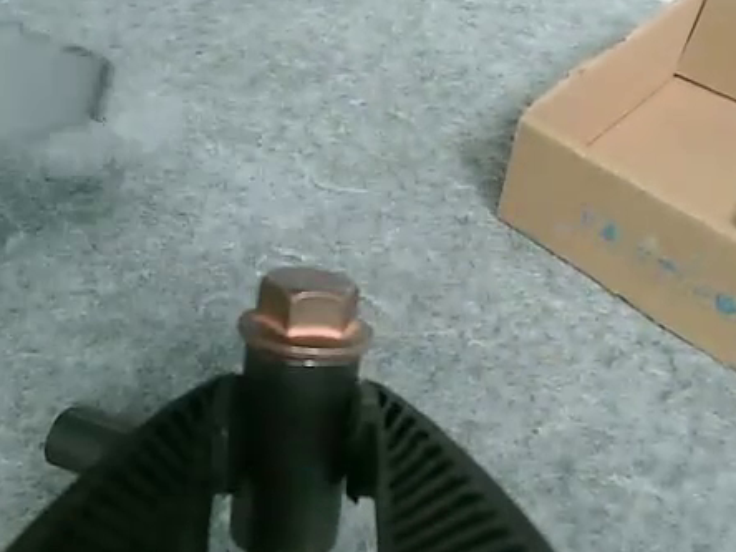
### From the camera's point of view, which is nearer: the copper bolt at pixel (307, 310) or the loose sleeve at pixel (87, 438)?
The copper bolt.

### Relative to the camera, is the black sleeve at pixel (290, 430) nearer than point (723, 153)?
Yes.

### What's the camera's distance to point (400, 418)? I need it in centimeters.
11.5 centimeters.

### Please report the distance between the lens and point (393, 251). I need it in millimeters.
292 millimeters.

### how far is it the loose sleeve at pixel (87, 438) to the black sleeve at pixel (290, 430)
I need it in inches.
5.1 inches.

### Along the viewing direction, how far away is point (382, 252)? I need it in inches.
11.4 inches.

